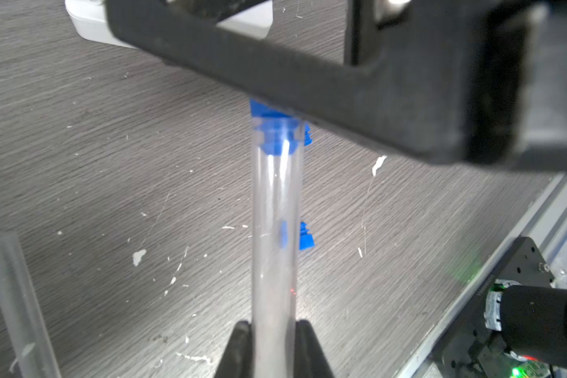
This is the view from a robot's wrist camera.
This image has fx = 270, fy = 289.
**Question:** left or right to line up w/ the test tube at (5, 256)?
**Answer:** Left.

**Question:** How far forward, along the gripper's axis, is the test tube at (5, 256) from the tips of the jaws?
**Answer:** 6.4 centimeters.

